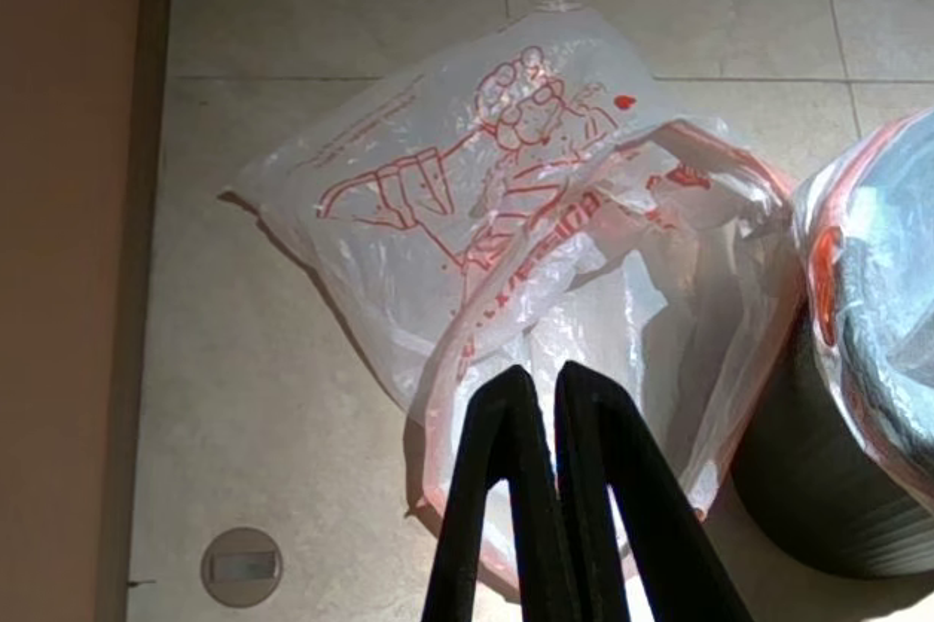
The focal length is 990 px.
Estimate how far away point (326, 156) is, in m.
0.830
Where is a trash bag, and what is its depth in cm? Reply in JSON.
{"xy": [536, 225], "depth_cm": 76.0}
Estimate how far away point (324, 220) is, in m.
0.790
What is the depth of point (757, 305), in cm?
64.1
